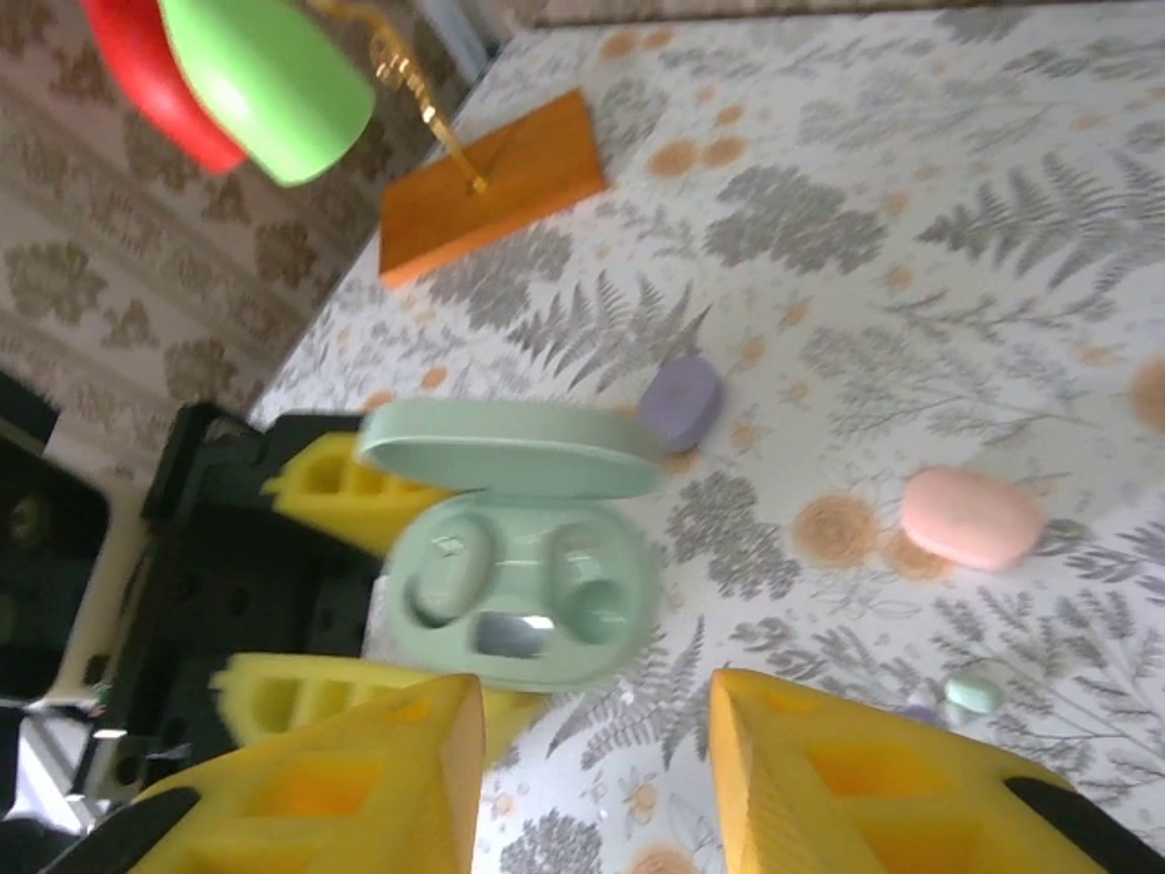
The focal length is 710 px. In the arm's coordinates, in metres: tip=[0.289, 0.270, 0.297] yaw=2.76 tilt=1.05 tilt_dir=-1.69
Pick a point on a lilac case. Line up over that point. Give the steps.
Lilac case: at (679, 401)
Spot straight below the gripper: (859, 821)
Offset right in the picture ~ -0.053 m
Offset up in the picture ~ 0.220 m
Picture right, in the arm's axes = (cos(yaw), sin(yaw)) = (cos(2.76), sin(2.76)) = (-0.928, 0.372)
Picture up, in the arm's axes = (-sin(yaw), cos(yaw)) = (-0.372, -0.928)
Move = offset right * picture right + offset up * picture up = -0.053 * (-0.928, 0.372) + 0.220 * (-0.372, -0.928) = (-0.033, -0.224) m
New position = tip + move = (0.289, 0.270) + (-0.033, -0.224) = (0.256, 0.046) m
Distance to move = sqrt((-0.033)**2 + (-0.224)**2) = 0.226 m
Lined up before the move (within 0.02 m)? 0.226 >= 0.02, so no
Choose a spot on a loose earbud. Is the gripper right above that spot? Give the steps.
Loose earbud: at (976, 692)
Spot straight below the gripper: (859, 821)
Offset right in the picture ~ 0.059 m
Offset up in the picture ~ 0.045 m
Picture right, in the arm's axes = (cos(yaw), sin(yaw)) = (cos(2.76), sin(2.76)) = (-0.928, 0.372)
Picture up, in the arm's axes = (-sin(yaw), cos(yaw)) = (-0.372, -0.928)
Move = offset right * picture right + offset up * picture up = 0.059 * (-0.928, 0.372) + 0.045 * (-0.372, -0.928) = (-0.071, -0.020) m
New position = tip + move = (0.289, 0.270) + (-0.071, -0.020) = (0.218, 0.250) m
Distance to move = sqrt((-0.071)**2 + (-0.020)**2) = 0.074 m
Lined up (within 0.02 m)? 0.074 >= 0.02, so no
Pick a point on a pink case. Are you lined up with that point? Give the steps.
Pink case: at (976, 519)
Spot straight below the gripper: (859, 821)
Offset right in the picture ~ 0.080 m
Offset up in the picture ~ 0.116 m
Picture right, in the arm's axes = (cos(yaw), sin(yaw)) = (cos(2.76), sin(2.76)) = (-0.928, 0.372)
Picture up, in the arm's axes = (-sin(yaw), cos(yaw)) = (-0.372, -0.928)
Move = offset right * picture right + offset up * picture up = 0.080 * (-0.928, 0.372) + 0.116 * (-0.372, -0.928) = (-0.117, -0.078) m
New position = tip + move = (0.289, 0.270) + (-0.117, -0.078) = (0.172, 0.192) m
Distance to move = sqrt((-0.117)**2 + (-0.078)**2) = 0.141 m
Lined up (within 0.02 m)? 0.141 >= 0.02, so no
